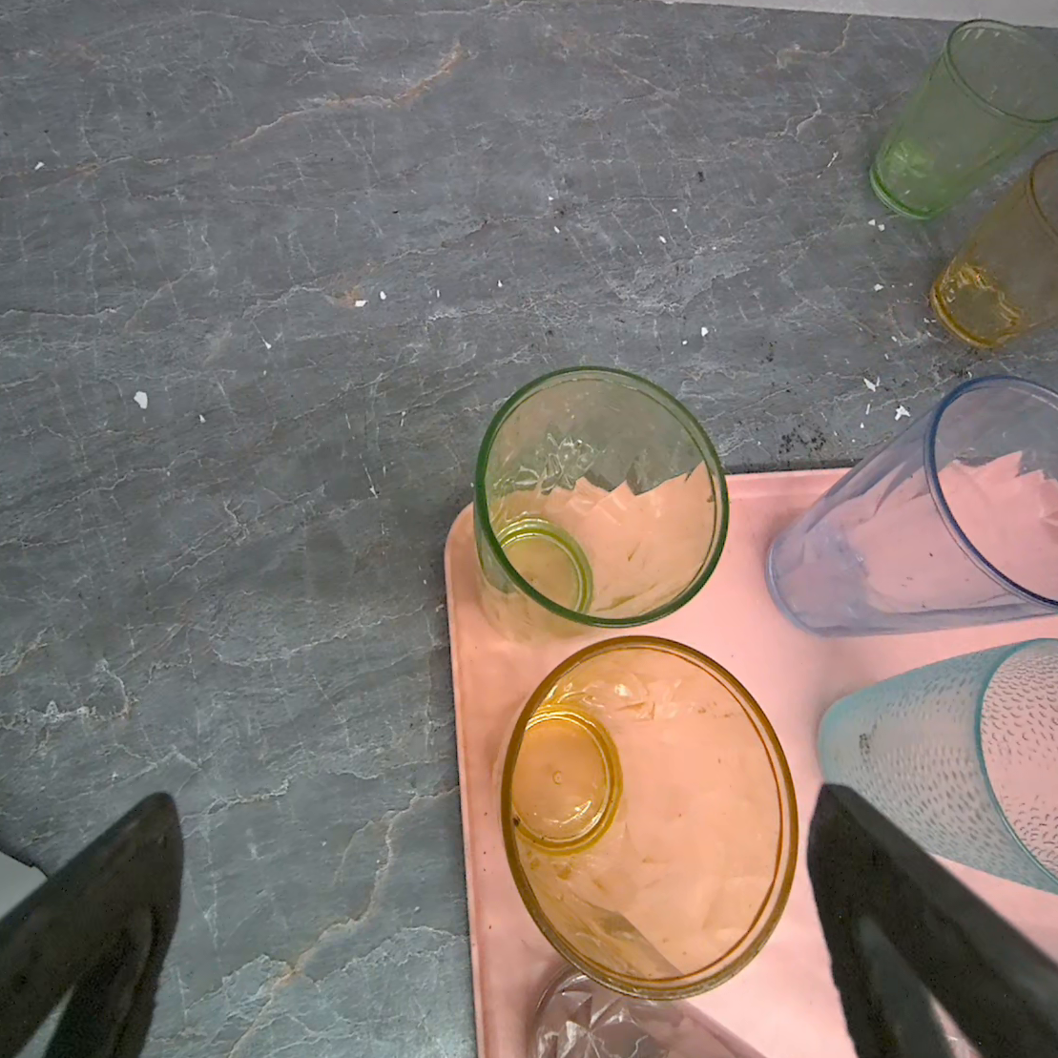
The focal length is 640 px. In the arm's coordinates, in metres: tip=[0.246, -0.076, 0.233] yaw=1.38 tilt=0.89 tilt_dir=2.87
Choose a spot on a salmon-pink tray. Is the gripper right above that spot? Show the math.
Salmon-pink tray: pixel (777, 1004)
Going straight down, the gripper lands at: (444, 795)
Gap right in the picture ≈ 0.150 m
Gap up in the picture ≈ -0.080 m
Picture right, in the arm's axes = (cos(yaw), sin(yaw)) = (cos(1.38), sin(1.38)) = (0.190, 0.982)
Picture up, in the arm's axes = (-sin(yaw), cos(yaw)) = (-0.982, 0.190)
Move = gap right · picture right + gap up · picture up = 0.150 · (0.190, 0.982) + (-0.080) · (-0.982, 0.190) = (0.107, 0.132) m
Target = tip + move = (0.246, -0.076) + (0.107, 0.132) = (0.353, 0.056) m
Length of the move = √(0.107² + 0.132²) = 0.170 m
Lined up (within 0.02 m)? 0.170 ≥ 0.02, so no
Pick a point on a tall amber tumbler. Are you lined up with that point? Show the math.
Tall amber tumbler: pixel (1050, 272)
Going straight down, the gripper lands at: (444, 795)
Gap right in the picture ≈ 0.331 m
Gap up in the picture ≈ 0.246 m
Picture right, in the arm's axes = (cos(yaw), sin(yaw)) = (cos(1.38), sin(1.38)) = (0.190, 0.982)
Picture up, in the arm's axes = (-sin(yaw), cos(yaw)) = (-0.982, 0.190)
Move = gap right · picture right + gap up · picture up = 0.331 · (0.190, 0.982) + 0.246 · (-0.982, 0.190) = (-0.179, 0.372) m
Target = tip + move = (0.246, -0.076) + (-0.179, 0.372) = (0.067, 0.296) m
Length of the move = √((-0.179)² + 0.372²) = 0.413 m
Lined up (within 0.02 m)? 0.413 ≥ 0.02, so no
